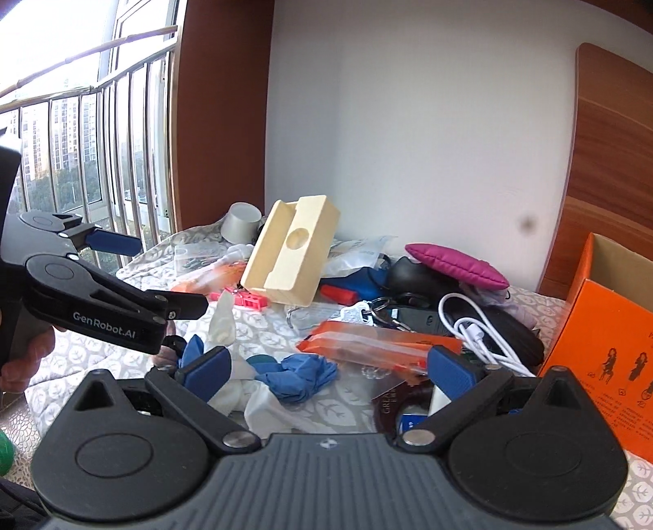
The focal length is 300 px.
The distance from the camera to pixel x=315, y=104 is 17 in.
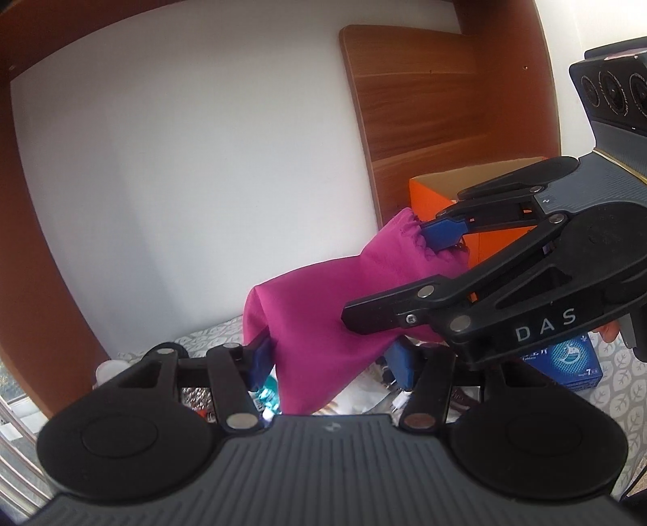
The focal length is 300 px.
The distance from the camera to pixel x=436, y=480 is 2 in.
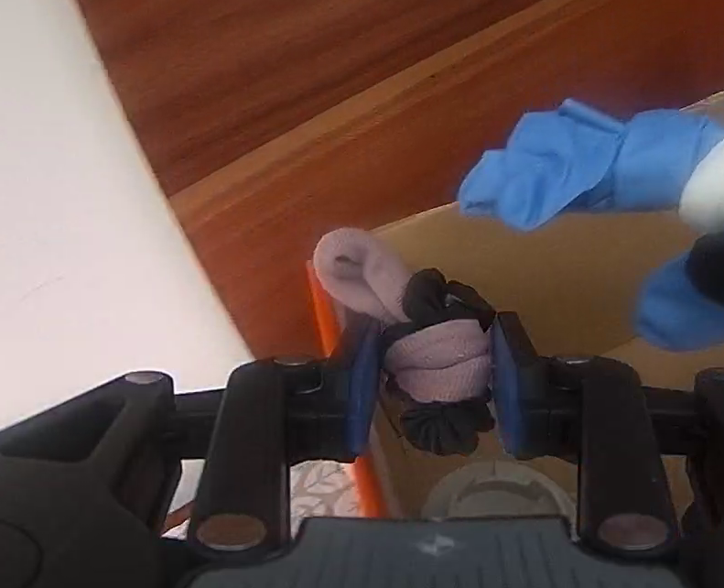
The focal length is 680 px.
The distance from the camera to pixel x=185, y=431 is 4 in.
